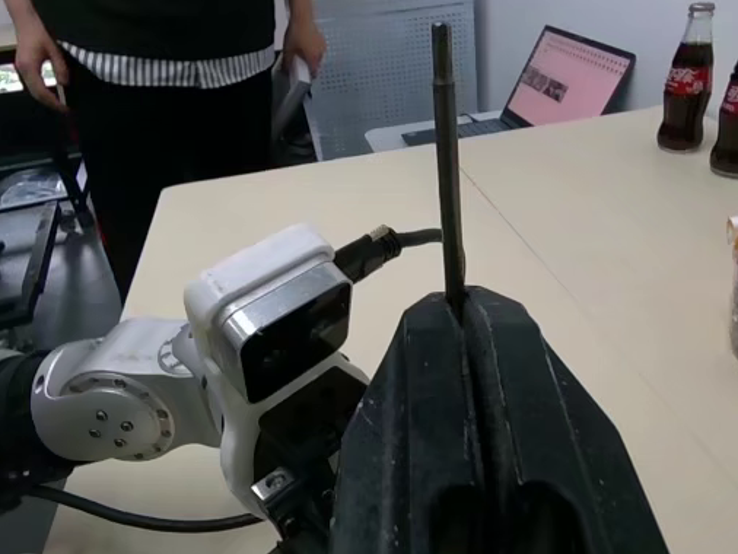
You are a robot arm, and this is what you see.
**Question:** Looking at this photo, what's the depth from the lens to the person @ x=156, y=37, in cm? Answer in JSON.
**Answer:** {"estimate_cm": 89.3}

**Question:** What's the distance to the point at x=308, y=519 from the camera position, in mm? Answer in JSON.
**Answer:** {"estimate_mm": 187}

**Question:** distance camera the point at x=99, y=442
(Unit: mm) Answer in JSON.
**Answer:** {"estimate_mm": 264}

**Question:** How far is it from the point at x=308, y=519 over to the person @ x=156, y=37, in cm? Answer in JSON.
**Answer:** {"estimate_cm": 89.3}

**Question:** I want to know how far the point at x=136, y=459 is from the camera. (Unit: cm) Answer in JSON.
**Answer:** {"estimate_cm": 27.2}

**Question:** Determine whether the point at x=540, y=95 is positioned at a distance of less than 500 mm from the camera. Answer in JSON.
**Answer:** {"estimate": false}

